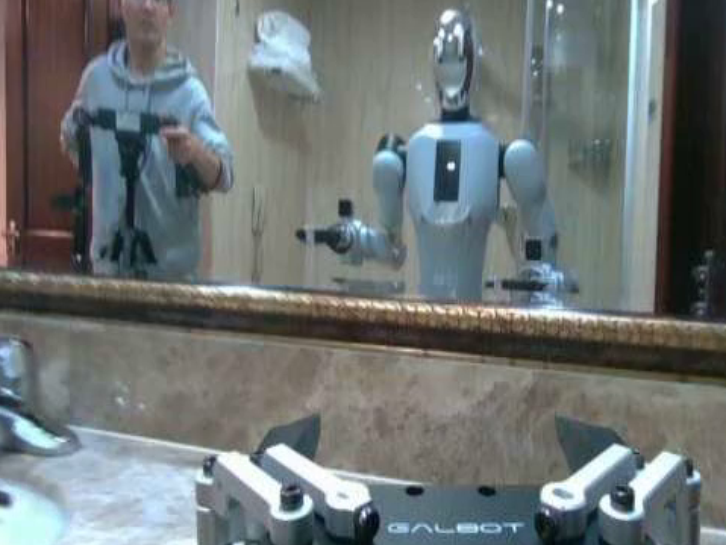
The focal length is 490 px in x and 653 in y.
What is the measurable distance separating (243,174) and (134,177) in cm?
60.7

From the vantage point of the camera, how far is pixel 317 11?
2461mm

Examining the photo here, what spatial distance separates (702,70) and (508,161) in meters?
0.55

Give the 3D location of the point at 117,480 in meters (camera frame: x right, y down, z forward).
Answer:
(-0.303, 0.195, 0.647)

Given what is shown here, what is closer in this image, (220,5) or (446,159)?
(446,159)

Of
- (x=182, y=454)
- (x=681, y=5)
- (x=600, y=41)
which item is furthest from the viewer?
(x=600, y=41)

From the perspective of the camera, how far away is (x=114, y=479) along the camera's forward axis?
64.7cm

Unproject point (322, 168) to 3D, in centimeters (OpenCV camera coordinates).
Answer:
(-19.4, -38.1, 244.3)

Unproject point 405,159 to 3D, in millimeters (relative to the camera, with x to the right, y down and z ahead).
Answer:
(116, -227, 1316)

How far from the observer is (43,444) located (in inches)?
27.98

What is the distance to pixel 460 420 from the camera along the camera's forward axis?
0.60 meters

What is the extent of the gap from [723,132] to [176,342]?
1.25 metres

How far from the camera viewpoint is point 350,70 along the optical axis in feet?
7.95

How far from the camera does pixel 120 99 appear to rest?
4.810ft

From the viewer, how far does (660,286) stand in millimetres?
1276

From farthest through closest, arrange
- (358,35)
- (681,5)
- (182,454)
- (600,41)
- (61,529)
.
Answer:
(358,35) → (600,41) → (681,5) → (182,454) → (61,529)

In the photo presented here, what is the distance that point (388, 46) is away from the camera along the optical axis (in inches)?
93.50

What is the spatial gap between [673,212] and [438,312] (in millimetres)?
1016

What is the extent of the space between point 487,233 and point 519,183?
13.2cm

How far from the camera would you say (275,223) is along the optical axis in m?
2.25

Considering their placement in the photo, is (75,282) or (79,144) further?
(79,144)

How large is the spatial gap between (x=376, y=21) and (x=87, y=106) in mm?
1379
